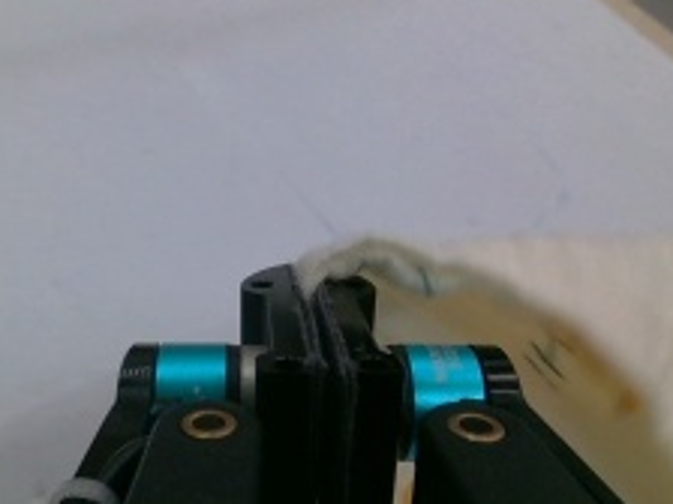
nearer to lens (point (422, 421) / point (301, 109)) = point (422, 421)
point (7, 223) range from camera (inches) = 7
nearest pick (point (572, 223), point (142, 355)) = point (142, 355)
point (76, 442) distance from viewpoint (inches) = 6
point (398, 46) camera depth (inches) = 13
